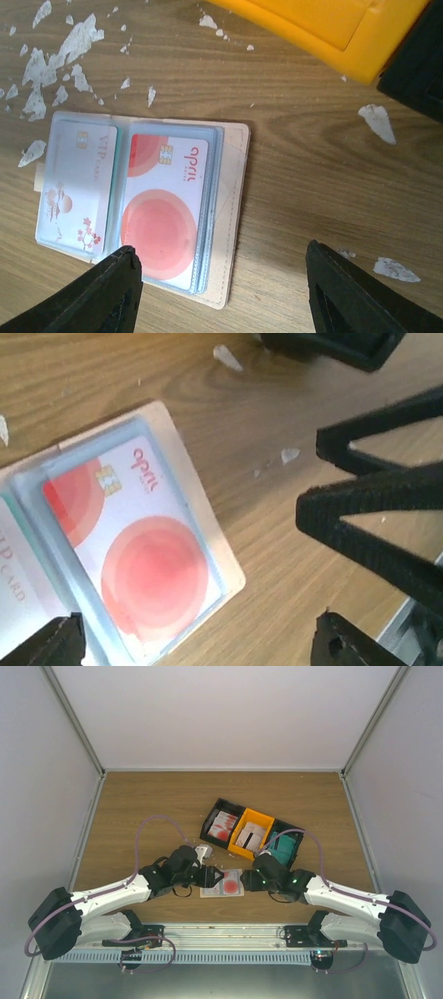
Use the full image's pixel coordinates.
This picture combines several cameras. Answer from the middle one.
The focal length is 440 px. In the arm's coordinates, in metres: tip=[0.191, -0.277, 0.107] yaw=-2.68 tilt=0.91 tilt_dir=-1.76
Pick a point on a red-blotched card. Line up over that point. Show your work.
Red-blotched card: at (139, 536)
Spot straight below the gripper: (44, 621)
Error right in the picture ≈ 0.036 m
Error up in the picture ≈ 0.034 m
Picture right, in the arm's axes = (cos(yaw), sin(yaw)) = (cos(-2.68), sin(-2.68)) = (-0.895, -0.445)
Picture up, in the arm's axes = (-sin(yaw), cos(yaw)) = (0.445, -0.895)
Move = error right × picture right + error up × picture up = 0.036 × (-0.895, -0.445) + 0.034 × (0.445, -0.895) = (-0.017, -0.046) m
New position = tip + move = (0.191, -0.277) + (-0.017, -0.046) = (0.174, -0.323) m
Distance to move = √((-0.017)² + (-0.046)²) = 0.049 m
Lined up to begin with (within 0.02 m)? 0.049 ≥ 0.02, so no
